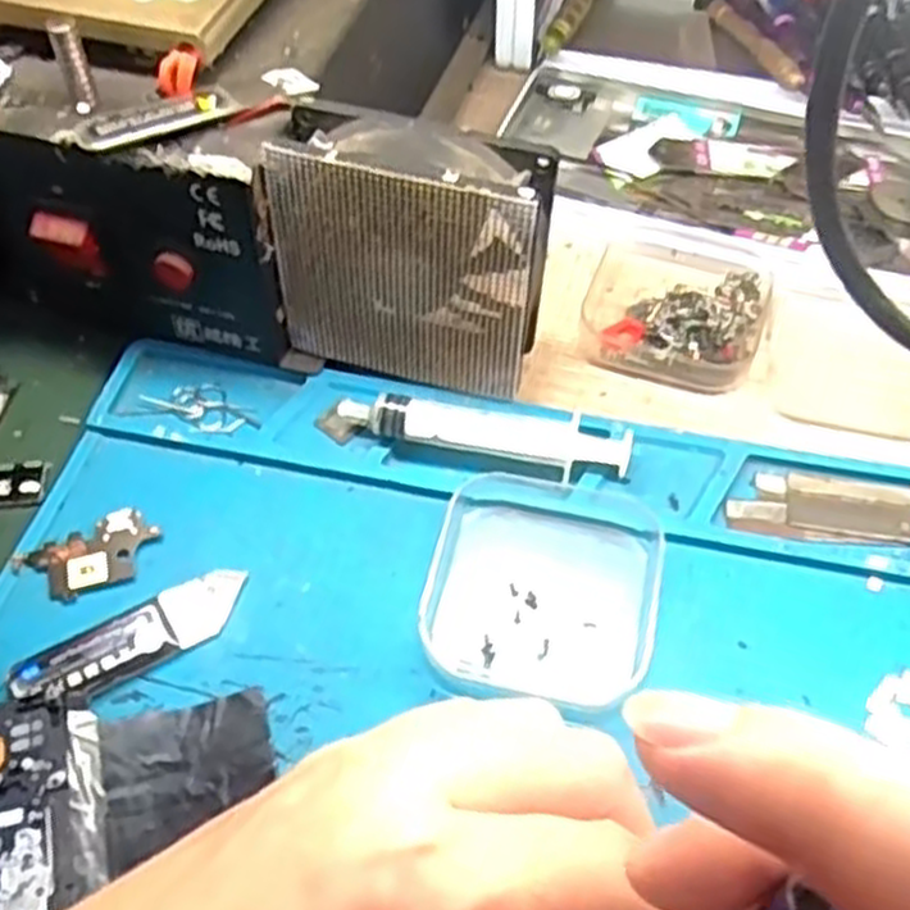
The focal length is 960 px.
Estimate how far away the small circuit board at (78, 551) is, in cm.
28.5
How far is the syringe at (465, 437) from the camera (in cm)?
30.2
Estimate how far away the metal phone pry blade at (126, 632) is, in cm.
26.8
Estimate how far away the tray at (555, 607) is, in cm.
27.5
